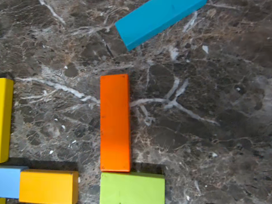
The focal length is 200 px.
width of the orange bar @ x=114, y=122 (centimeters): 2.9
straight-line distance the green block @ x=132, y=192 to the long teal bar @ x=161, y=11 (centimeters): 16.6
